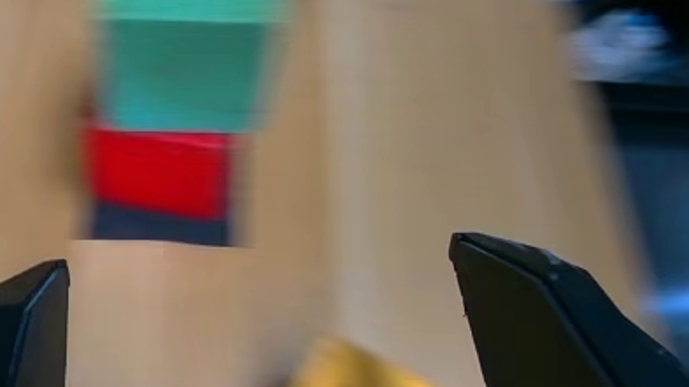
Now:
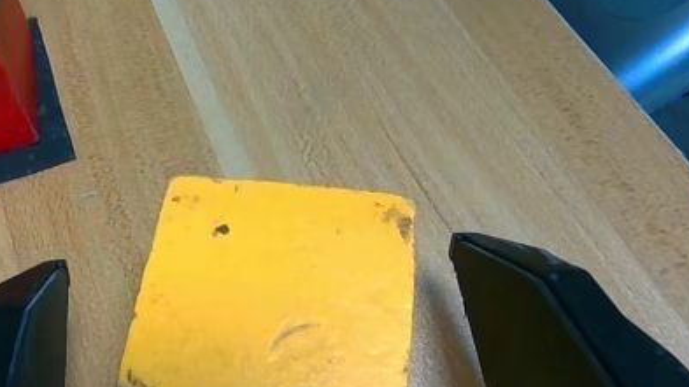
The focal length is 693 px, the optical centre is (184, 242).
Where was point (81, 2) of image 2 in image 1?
[279, 112]
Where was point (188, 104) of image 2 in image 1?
[335, 239]
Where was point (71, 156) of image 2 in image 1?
[235, 244]
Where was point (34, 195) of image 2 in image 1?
[198, 261]
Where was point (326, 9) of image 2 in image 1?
[464, 206]
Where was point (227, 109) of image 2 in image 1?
[362, 257]
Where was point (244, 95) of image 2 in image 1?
[378, 251]
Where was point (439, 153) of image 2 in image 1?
hidden
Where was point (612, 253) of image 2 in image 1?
out of view
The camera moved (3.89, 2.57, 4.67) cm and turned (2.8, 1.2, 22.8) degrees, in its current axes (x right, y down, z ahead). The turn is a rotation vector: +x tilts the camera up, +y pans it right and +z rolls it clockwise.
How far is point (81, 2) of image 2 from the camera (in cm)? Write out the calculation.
Same point in image 1: (279, 112)
Lens distortion: small
Without the rotation = (279, 112) rotated by (-2.8, -1.2, -22.8) degrees = (213, 123)
Shift in x = 213 − 81 = 132 px
Pixels from centre = 213 − 184 = 29 px
Depth = (focal length × move right − pixels from centre × move ahead) / shift = (693 × 3.89 − 29 × 4.67) / 132 = (2695.77 − 135.43) / 132 = 2560.34 / 132 = 19.4 cm
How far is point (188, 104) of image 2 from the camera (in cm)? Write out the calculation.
Same point in image 1: (335, 239)
Lens distortion: small
Without the rotation = (335, 239) rotated by (-2.8, -1.2, -22.8) degrees = (314, 217)
Shift in x = 314 − 188 = 126 px
Pixels from centre = 314 − 184 = 130 px
Depth = (focal length × move right − pixels from centre × move ahead) / shift = (693 × 3.89 − 130 × 4.67) / 126 = (2695.77 − 607.1) / 126 = 2088.67 / 126 = 16.6 cm
